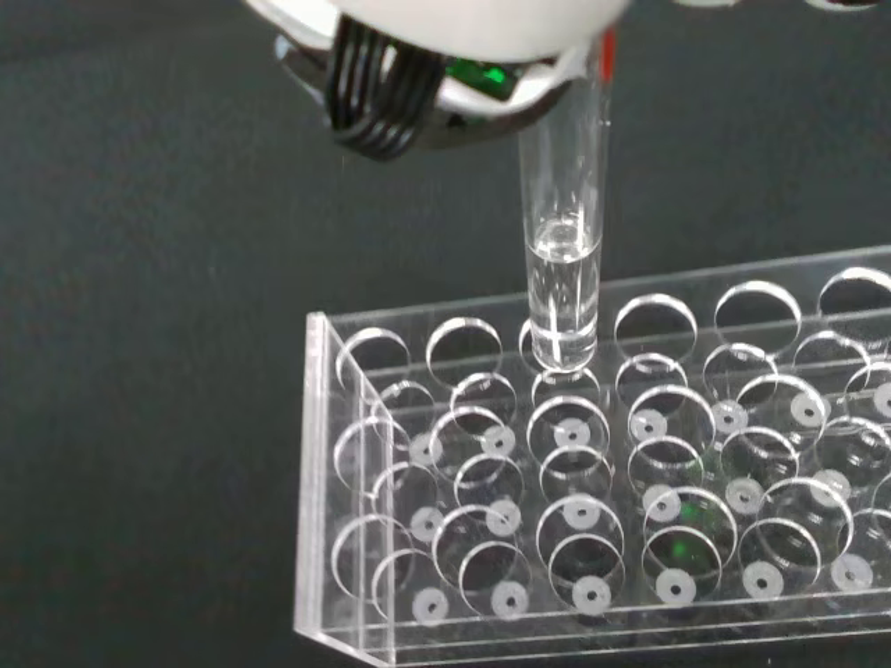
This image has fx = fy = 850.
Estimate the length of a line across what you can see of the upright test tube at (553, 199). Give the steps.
Physical size ≈ 1.5 cm
Edges: (520, 197), (602, 202)
Size in the image = √((602 - 520)² + (202 - 197)²) = 82 px
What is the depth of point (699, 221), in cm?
30.5
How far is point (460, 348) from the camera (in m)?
0.294
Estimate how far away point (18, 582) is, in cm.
28.9
